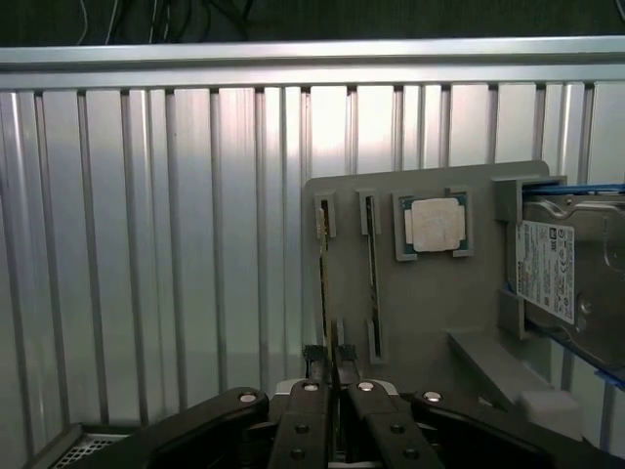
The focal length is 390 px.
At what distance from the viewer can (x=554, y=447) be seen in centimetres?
7.7

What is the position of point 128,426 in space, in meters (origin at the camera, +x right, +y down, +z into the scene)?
(-0.178, 0.182, 0.370)

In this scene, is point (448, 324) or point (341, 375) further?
point (448, 324)

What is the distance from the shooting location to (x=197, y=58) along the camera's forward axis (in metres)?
0.330

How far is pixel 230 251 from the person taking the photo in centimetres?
34.9

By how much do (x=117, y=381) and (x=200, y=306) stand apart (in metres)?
0.113

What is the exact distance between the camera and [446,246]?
0.318 meters

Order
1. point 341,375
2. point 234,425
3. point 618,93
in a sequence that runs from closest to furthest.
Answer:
1. point 234,425
2. point 341,375
3. point 618,93

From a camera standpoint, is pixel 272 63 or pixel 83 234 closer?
pixel 272 63

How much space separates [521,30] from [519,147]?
1.033m

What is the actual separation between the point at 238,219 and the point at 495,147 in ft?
0.763

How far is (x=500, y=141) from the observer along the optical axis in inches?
12.87

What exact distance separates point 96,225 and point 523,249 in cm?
36.6

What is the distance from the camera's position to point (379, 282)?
334 mm

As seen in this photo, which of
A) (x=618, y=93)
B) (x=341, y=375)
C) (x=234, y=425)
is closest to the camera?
(x=234, y=425)

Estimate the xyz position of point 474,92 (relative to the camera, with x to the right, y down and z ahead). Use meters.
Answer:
(0.138, -0.125, 0.325)

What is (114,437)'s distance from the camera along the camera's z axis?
366 millimetres

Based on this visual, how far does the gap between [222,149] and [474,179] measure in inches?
8.64

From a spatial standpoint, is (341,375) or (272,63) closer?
(341,375)

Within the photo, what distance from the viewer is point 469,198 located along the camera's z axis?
315 millimetres

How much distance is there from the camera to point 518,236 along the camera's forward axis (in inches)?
11.83

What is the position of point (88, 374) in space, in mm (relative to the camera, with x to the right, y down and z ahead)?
(-215, 131, 368)

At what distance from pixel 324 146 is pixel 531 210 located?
0.171 metres
